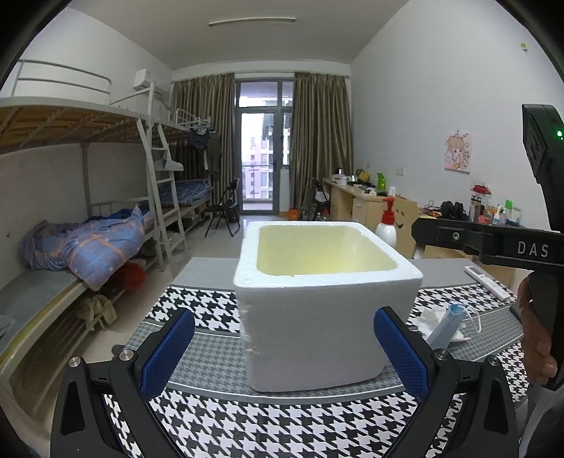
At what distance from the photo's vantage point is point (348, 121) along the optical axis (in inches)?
130.11

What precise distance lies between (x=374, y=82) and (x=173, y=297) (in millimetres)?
3415

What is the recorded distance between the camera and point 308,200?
136.28 inches

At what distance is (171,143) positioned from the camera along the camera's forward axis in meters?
3.302

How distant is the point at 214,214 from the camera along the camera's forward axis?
3242 millimetres

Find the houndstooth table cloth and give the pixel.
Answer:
[246,433]

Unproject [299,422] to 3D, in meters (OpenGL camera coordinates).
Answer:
(0.018, -0.196, -0.182)

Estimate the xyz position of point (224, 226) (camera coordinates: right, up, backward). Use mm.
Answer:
(-941, 302, -3352)

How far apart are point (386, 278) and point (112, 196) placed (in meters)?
3.039

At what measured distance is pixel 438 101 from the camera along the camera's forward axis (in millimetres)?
1184

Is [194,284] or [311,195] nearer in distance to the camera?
[194,284]

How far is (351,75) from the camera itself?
294.9 cm

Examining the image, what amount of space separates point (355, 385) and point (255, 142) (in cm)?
402.7

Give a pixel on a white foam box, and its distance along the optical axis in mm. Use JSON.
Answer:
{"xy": [317, 317], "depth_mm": 174}

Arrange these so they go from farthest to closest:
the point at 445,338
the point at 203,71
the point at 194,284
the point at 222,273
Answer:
the point at 203,71 → the point at 222,273 → the point at 194,284 → the point at 445,338

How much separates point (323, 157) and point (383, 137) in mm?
1375

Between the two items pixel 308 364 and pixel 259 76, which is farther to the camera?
pixel 259 76

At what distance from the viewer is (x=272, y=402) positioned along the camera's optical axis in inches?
8.16

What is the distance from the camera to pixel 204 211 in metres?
3.214
